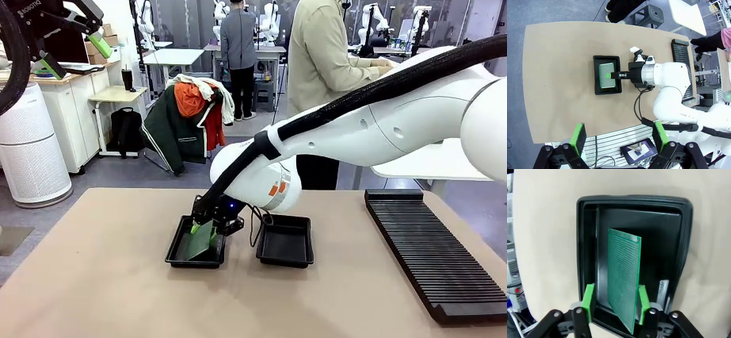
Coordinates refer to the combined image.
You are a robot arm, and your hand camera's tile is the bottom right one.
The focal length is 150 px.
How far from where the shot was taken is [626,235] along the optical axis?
0.155 m

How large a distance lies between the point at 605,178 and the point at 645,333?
188 millimetres

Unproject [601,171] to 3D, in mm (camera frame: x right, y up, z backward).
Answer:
(-24, 116, -187)

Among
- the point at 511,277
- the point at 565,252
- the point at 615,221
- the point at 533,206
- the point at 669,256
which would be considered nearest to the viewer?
the point at 669,256

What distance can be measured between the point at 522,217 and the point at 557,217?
17.6 centimetres

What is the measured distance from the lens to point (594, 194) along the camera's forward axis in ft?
0.662

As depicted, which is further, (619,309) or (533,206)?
(533,206)

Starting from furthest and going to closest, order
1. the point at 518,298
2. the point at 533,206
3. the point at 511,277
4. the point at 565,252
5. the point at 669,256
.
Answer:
the point at 518,298 → the point at 511,277 → the point at 533,206 → the point at 565,252 → the point at 669,256

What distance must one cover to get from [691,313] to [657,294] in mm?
53

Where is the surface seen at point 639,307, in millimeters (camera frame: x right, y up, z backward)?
(23, -59, -153)

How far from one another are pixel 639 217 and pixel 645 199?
0.118 ft

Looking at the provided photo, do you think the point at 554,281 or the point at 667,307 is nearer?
the point at 667,307

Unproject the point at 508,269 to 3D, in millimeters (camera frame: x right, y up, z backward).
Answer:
(-1038, -152, -1120)

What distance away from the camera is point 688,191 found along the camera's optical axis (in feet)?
0.453

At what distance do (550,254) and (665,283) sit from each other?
240 mm

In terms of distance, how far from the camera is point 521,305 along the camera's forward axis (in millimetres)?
1265

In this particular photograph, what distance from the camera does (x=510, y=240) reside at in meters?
1.253

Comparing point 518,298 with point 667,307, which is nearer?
point 667,307

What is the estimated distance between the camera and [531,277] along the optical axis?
0.380m

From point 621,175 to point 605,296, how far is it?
18.3 centimetres

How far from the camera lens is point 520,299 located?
4.210 feet

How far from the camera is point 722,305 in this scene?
14.2cm

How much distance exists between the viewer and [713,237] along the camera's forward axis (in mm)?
136
